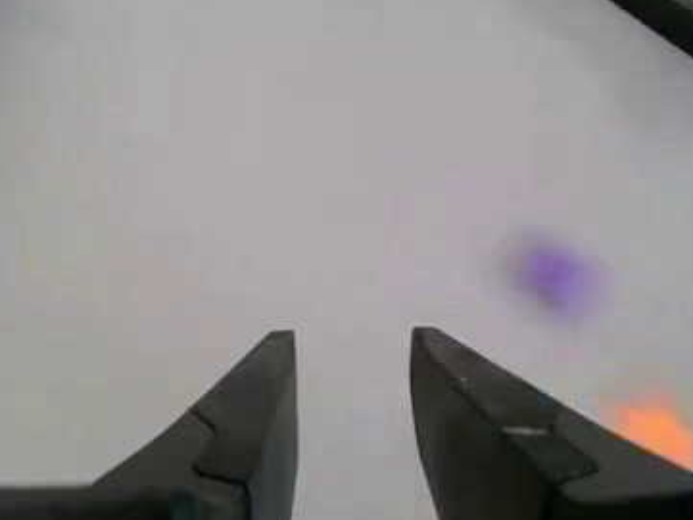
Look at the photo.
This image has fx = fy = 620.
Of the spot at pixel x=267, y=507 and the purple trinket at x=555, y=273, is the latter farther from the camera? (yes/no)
yes
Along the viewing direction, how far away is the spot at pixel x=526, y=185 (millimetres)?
about 231 millimetres
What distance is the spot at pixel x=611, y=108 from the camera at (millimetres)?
about 244 millimetres
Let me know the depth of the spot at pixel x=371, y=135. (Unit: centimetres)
about 23.0 centimetres
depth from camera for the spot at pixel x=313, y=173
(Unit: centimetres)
about 22.3 centimetres
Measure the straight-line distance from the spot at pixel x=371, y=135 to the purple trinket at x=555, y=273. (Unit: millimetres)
about 81 millimetres
